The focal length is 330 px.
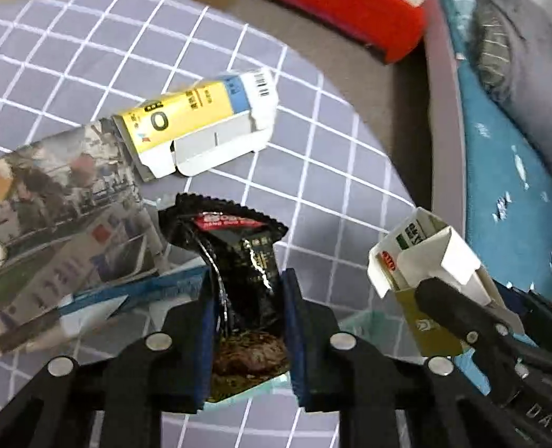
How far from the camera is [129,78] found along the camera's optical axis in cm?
19.6

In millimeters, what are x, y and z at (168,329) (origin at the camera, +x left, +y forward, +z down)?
(31, 87, 31)

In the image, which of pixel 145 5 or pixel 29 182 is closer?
pixel 29 182

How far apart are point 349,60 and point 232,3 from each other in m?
0.552

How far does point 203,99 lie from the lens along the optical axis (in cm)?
16.5

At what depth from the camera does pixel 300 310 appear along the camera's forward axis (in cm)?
9.5

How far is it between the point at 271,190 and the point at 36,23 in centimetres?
23.7

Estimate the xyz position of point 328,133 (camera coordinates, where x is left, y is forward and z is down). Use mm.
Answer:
(-43, 251, -71)

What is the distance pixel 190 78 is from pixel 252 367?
197 millimetres

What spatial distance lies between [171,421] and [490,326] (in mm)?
186

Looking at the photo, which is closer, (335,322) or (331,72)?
(335,322)

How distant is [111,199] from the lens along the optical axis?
150 mm

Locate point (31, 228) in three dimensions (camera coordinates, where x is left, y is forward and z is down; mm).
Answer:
(125, 133, 5)

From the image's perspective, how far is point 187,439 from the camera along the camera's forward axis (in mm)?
173

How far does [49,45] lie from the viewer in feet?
0.568

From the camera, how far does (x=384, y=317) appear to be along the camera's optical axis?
0.797ft

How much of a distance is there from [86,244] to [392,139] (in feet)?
4.284

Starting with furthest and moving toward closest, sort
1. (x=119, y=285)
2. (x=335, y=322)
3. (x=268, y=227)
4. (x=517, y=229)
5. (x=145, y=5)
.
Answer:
1. (x=517, y=229)
2. (x=145, y=5)
3. (x=119, y=285)
4. (x=268, y=227)
5. (x=335, y=322)

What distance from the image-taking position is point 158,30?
209 mm

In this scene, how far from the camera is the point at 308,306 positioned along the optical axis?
98 millimetres

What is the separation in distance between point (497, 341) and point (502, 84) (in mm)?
1136

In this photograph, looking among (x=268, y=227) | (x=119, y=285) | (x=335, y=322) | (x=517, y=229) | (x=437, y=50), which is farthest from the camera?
(x=437, y=50)
